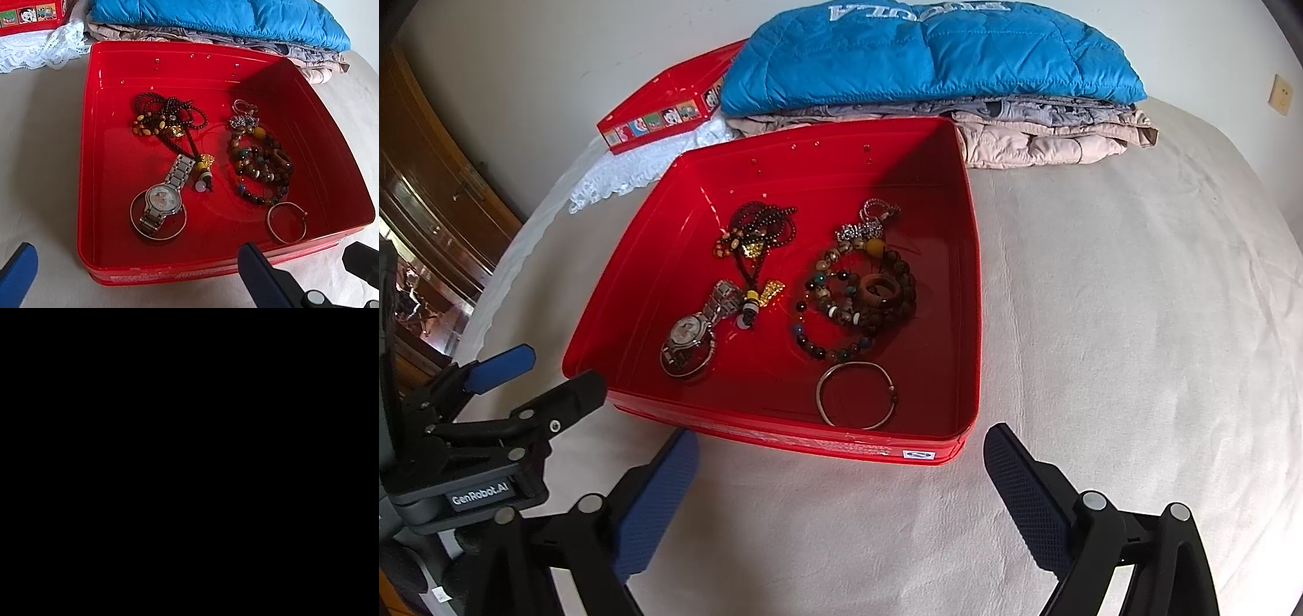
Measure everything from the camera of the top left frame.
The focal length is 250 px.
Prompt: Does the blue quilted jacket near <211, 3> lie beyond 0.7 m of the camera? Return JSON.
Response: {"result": false}

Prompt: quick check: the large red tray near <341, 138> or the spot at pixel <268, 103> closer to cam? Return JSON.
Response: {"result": "large red tray near <341, 138>"}

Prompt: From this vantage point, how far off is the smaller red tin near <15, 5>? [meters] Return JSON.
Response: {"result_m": 0.281}

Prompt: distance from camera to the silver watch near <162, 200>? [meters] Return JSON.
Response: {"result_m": 0.202}

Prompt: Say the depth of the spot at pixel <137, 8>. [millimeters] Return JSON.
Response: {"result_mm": 312}

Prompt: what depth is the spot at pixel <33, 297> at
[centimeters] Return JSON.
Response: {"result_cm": 14.1}

